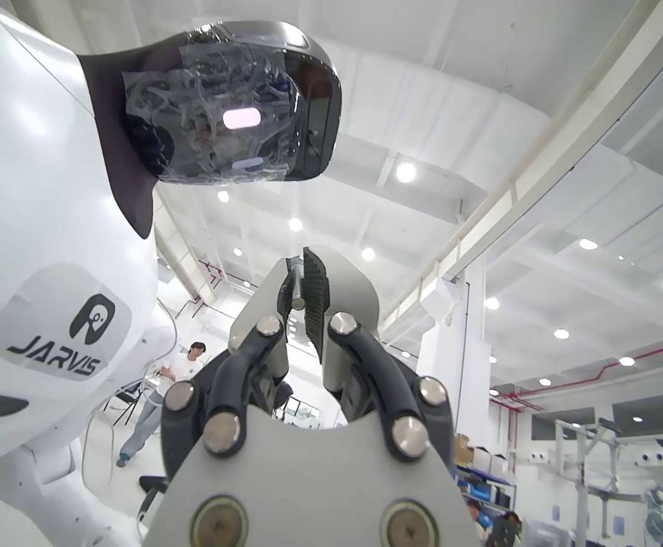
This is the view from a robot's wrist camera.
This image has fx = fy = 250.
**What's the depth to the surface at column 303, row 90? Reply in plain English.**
I'd estimate 0.25 m.

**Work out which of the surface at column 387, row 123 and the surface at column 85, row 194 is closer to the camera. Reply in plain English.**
Should be the surface at column 85, row 194.

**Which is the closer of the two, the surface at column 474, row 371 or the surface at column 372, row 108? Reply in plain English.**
The surface at column 372, row 108.

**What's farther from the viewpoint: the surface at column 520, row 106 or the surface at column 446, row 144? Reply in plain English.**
It's the surface at column 446, row 144.

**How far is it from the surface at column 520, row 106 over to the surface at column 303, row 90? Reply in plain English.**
I'd say 3.99 m.

